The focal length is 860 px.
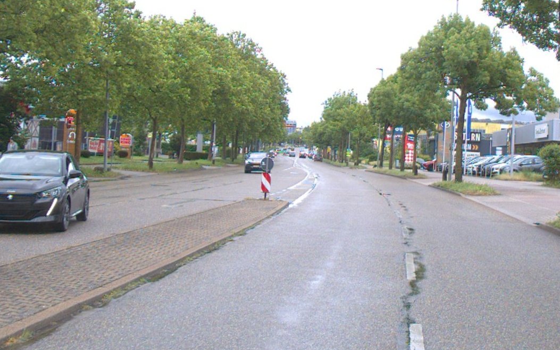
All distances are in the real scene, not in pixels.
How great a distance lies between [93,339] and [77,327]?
0.44 m

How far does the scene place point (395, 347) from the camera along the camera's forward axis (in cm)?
701

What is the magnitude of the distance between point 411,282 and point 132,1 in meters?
39.0

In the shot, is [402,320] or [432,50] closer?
[402,320]

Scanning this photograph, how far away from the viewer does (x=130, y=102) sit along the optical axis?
198ft

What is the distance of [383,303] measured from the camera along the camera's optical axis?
9018mm

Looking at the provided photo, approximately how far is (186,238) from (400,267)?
4.11 metres

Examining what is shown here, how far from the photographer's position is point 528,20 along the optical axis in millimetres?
20901

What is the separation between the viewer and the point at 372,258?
13.0m

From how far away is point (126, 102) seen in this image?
198 feet

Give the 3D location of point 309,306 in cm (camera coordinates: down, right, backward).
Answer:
(128, 30, -884)

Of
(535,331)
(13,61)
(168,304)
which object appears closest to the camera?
(535,331)

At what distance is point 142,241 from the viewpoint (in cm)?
1375

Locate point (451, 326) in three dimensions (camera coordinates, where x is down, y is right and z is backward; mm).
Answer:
(1329, 1576, -7870)

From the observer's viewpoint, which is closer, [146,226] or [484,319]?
[484,319]

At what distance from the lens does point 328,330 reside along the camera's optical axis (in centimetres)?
762

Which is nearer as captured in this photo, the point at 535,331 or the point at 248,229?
the point at 535,331

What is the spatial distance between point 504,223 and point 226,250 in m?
9.74

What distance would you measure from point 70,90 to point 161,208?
25.0m

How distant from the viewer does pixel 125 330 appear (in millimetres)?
7498

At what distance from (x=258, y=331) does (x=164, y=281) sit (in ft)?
9.41

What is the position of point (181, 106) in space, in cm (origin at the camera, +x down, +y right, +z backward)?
(-463, -695, -6121)

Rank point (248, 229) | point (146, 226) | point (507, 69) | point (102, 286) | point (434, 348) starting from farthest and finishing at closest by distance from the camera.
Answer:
point (507, 69), point (248, 229), point (146, 226), point (102, 286), point (434, 348)
